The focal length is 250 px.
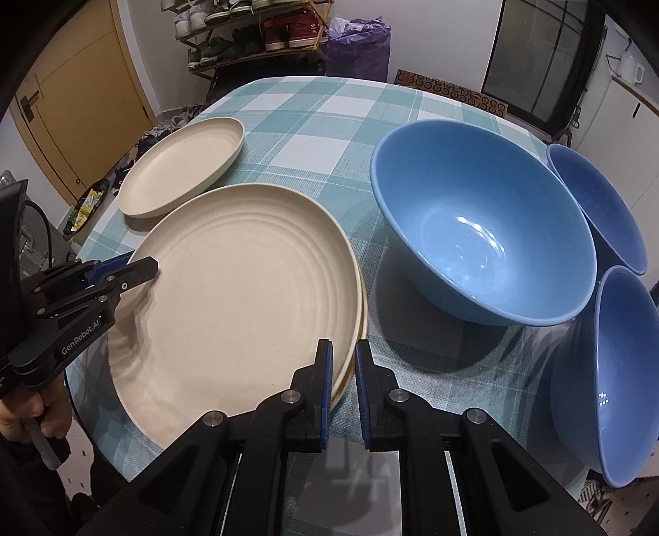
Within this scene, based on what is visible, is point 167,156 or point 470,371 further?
point 167,156

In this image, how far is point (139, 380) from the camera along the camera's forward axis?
0.138 m

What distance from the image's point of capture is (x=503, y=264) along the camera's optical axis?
0.602 feet

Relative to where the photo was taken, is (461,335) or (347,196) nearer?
(461,335)

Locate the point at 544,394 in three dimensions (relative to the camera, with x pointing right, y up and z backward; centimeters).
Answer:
(17.4, -9.3, -14.8)

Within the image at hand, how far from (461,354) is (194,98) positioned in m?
1.995

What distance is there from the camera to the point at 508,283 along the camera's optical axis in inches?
6.81

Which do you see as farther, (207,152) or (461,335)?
(207,152)

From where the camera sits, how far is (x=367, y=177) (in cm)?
24.9

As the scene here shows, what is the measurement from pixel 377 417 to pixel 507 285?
16.4cm

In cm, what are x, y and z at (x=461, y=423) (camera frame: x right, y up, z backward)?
(3.9, -4.5, -6.6)

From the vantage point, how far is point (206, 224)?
19.1 centimetres

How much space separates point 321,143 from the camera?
0.280 m

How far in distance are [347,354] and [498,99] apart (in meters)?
1.936

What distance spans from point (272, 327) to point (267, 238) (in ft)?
0.228

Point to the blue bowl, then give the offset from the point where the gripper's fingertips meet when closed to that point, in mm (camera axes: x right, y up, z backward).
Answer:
[473, 231], offset (117, 84, -71)

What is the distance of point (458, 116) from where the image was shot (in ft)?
1.080

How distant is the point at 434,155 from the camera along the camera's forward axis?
177 mm
